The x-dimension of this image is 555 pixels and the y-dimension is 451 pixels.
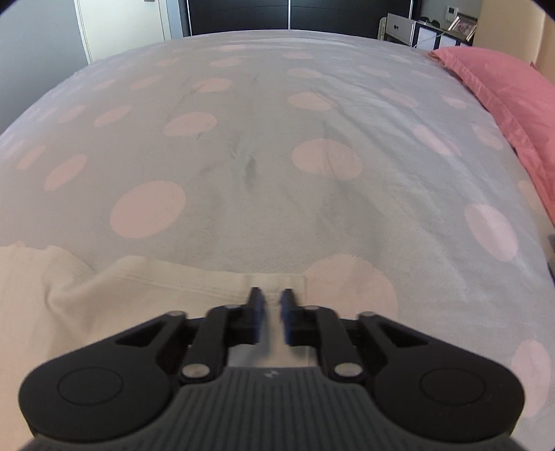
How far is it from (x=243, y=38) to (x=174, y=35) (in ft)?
4.570

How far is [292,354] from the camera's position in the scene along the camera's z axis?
0.131 m

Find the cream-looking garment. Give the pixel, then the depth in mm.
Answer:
(139, 298), 140 mm

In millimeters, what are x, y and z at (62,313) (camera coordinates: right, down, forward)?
(-145, 54, 123)

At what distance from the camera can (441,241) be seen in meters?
0.190

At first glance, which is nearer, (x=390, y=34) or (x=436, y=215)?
(x=436, y=215)

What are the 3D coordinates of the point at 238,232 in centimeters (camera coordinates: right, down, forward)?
(-3.0, 0.0, 19.5)

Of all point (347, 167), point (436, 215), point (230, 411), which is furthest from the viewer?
point (347, 167)

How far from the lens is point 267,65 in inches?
17.92

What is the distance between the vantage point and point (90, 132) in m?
0.316

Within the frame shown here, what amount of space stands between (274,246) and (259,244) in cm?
1.1

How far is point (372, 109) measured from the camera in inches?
13.18

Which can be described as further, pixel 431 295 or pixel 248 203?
pixel 248 203

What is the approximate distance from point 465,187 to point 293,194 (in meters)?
0.202

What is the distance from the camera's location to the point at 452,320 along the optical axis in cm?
14.7

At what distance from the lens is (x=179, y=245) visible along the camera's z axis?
18.7 centimetres

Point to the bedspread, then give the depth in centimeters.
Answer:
(278, 156), 25.4 centimeters

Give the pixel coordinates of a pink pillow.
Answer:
[503,90]

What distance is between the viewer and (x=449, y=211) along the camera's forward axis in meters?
0.212

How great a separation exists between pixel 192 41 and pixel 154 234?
0.882 meters
